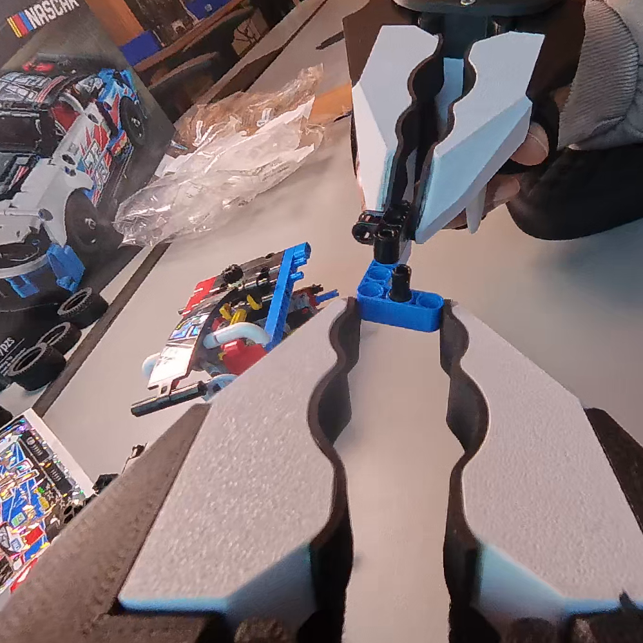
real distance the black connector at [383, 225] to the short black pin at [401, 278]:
2.3 centimetres
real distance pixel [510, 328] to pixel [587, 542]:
21.3 centimetres
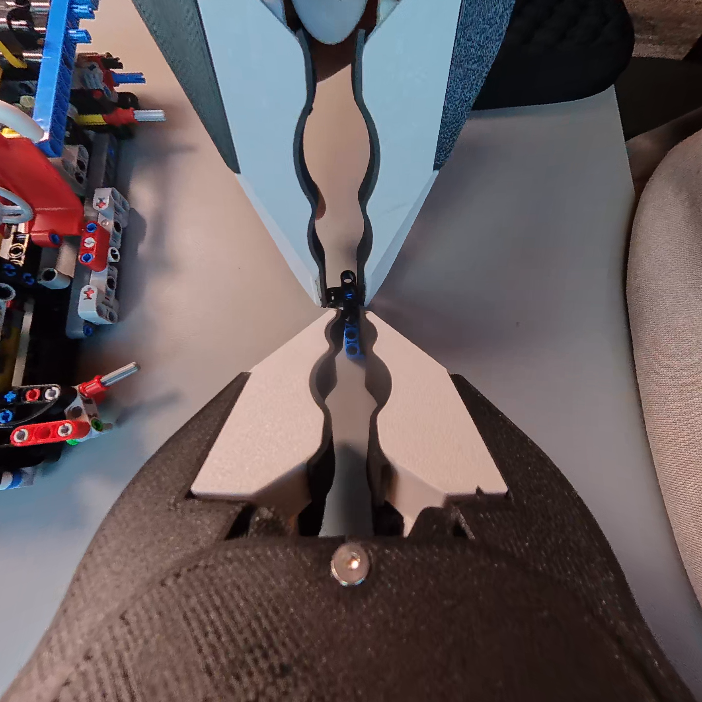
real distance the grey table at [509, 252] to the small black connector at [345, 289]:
10.3 centimetres
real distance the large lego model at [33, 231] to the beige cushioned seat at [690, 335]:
29.8 centimetres
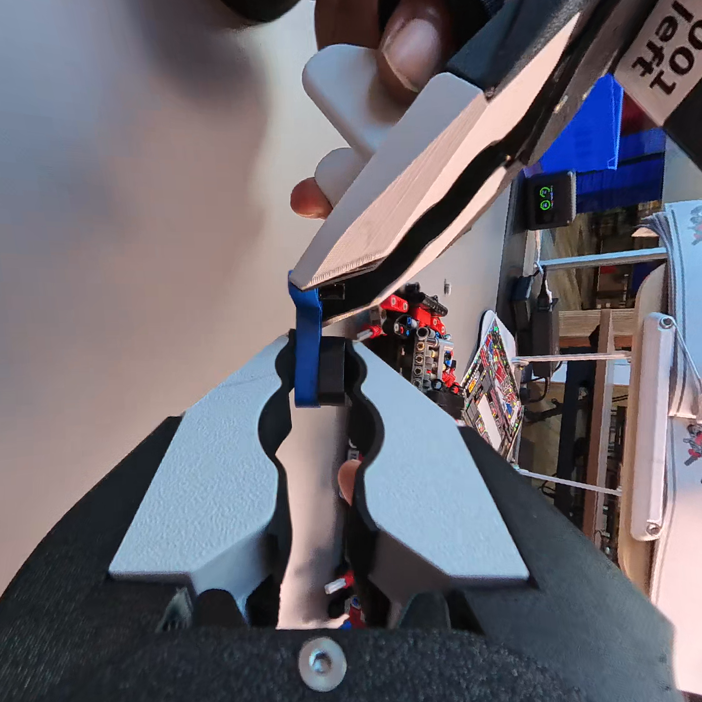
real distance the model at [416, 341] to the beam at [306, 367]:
15.3 centimetres
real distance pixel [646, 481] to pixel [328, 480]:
31.9 centimetres
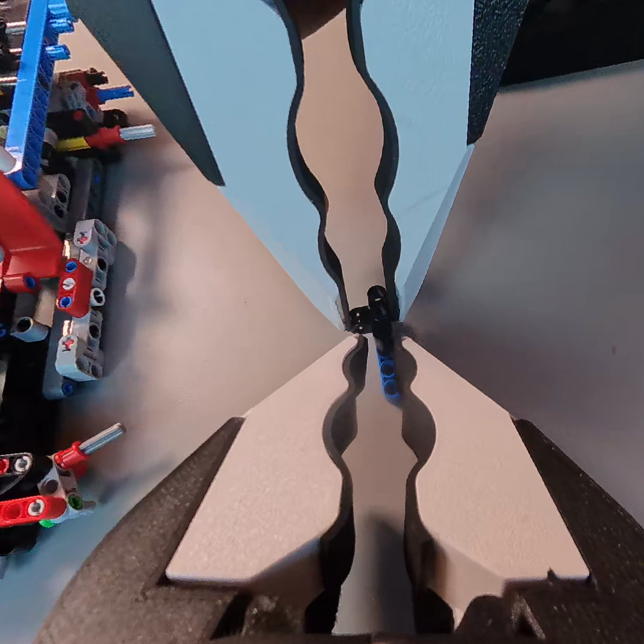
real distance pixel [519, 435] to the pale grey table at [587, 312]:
10.4 centimetres
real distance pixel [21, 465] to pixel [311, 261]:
11.8 centimetres
